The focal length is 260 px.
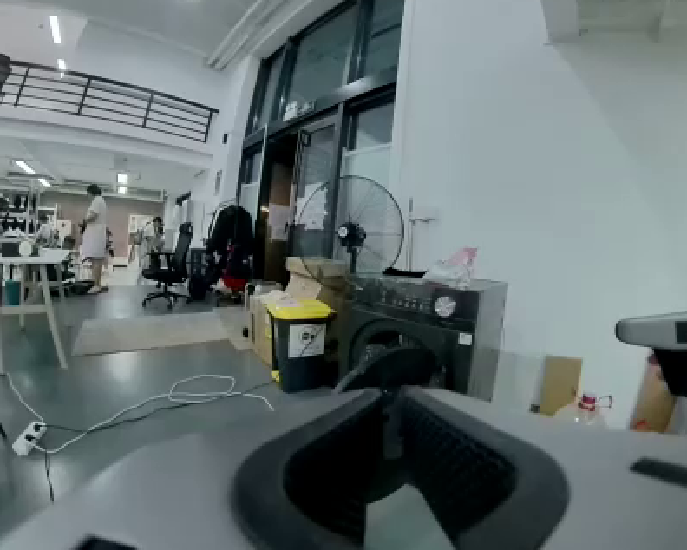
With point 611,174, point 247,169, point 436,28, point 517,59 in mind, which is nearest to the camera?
point 611,174

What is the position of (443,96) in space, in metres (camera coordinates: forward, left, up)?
(1.517, -0.661, 1.261)

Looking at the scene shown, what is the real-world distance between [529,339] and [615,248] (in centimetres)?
65.1

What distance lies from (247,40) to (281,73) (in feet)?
4.485

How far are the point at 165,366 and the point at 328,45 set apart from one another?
433.4cm

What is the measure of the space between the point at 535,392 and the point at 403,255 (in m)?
1.175

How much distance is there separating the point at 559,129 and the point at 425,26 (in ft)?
4.883

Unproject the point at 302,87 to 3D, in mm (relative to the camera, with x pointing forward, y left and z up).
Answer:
(3506, 709, 2837)

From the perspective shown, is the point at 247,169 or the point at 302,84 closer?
the point at 302,84

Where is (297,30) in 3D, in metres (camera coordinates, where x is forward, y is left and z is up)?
(3.484, 0.949, 4.118)

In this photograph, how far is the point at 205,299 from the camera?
3.958 m

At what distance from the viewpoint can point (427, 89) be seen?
1.603 meters

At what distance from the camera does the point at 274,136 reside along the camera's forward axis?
3.679 metres

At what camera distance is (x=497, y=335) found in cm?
99.8

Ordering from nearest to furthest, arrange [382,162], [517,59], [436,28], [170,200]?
[517,59], [436,28], [382,162], [170,200]

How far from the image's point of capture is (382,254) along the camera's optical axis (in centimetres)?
200.2

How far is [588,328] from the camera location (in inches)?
37.54

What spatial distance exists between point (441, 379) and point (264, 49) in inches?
234.10

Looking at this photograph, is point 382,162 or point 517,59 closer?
point 517,59

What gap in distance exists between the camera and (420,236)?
168.3 cm

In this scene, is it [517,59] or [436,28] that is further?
[436,28]

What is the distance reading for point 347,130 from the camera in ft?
8.887

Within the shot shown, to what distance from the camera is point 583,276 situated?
3.203ft
